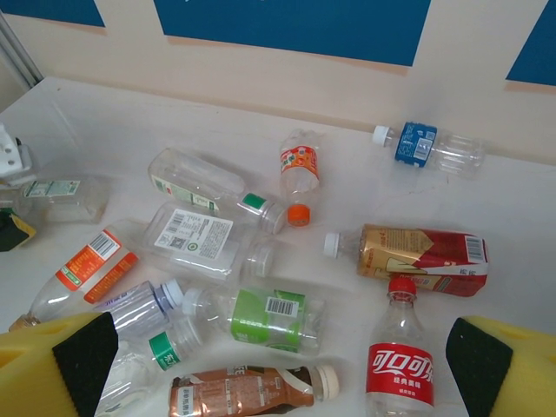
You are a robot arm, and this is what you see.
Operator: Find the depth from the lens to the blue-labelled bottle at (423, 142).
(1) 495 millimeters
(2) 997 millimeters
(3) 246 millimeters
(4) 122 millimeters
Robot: (1)
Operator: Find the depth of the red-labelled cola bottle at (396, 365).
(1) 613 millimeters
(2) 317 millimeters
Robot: (2)
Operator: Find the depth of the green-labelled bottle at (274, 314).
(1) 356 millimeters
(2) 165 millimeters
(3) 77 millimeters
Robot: (1)
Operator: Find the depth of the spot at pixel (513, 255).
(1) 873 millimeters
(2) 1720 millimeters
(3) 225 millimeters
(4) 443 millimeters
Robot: (4)
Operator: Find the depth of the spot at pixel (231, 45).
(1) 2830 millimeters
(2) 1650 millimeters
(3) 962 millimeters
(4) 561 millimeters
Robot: (4)
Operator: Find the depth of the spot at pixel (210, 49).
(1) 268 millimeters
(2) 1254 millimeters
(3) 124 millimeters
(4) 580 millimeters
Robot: (4)
